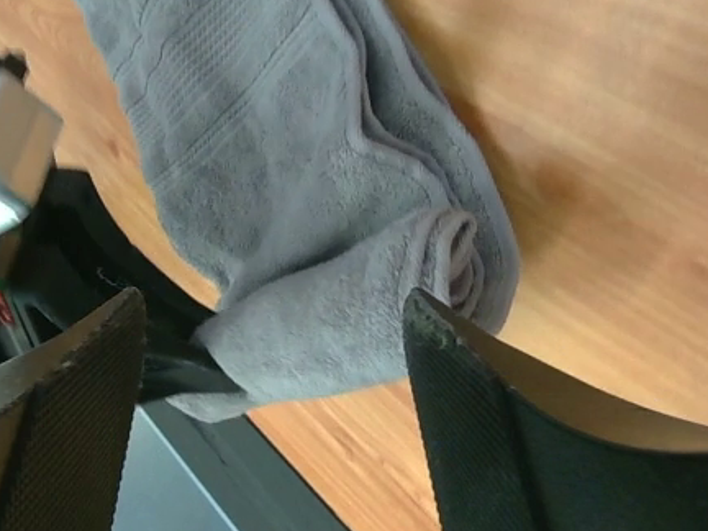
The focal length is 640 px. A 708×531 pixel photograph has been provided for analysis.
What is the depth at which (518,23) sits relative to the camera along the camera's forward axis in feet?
0.676

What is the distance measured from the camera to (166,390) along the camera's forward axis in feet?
0.900

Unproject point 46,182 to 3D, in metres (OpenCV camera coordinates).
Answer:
(-0.113, -0.030, 0.221)

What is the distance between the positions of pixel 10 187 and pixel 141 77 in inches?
7.60

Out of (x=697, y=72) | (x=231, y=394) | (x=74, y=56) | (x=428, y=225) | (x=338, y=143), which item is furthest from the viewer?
(x=74, y=56)

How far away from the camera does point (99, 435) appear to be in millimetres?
107

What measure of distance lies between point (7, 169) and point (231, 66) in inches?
5.91

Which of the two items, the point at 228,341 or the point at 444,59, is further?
the point at 228,341

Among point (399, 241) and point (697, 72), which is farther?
point (399, 241)

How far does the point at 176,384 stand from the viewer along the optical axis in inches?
10.69

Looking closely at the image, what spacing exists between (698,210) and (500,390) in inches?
5.29

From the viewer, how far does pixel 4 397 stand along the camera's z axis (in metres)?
0.080

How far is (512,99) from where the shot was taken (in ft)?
0.716

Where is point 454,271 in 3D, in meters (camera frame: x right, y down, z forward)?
(0.032, 0.002, 0.209)

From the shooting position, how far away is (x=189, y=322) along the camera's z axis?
0.275 m

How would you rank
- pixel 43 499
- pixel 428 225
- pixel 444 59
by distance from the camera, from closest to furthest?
pixel 43 499 < pixel 428 225 < pixel 444 59

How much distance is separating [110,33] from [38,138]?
20.0 centimetres

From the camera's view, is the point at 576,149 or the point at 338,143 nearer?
the point at 576,149

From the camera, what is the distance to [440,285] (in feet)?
0.668

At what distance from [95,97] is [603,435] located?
0.433 metres

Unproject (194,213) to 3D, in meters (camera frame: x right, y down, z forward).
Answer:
(-0.087, -0.028, 0.337)

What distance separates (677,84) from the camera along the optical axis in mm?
184

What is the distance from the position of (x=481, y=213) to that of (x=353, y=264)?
0.158ft
